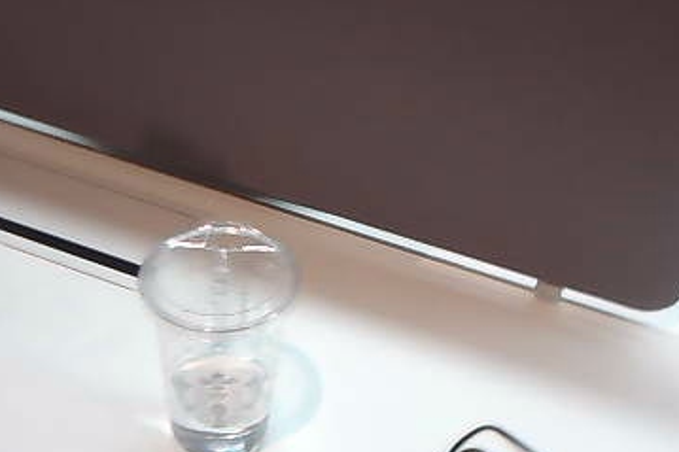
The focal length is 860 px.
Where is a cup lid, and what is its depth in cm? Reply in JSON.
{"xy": [218, 277], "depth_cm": 51.1}
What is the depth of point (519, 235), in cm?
71.4
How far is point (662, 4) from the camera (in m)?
0.566
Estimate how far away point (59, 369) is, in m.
0.631
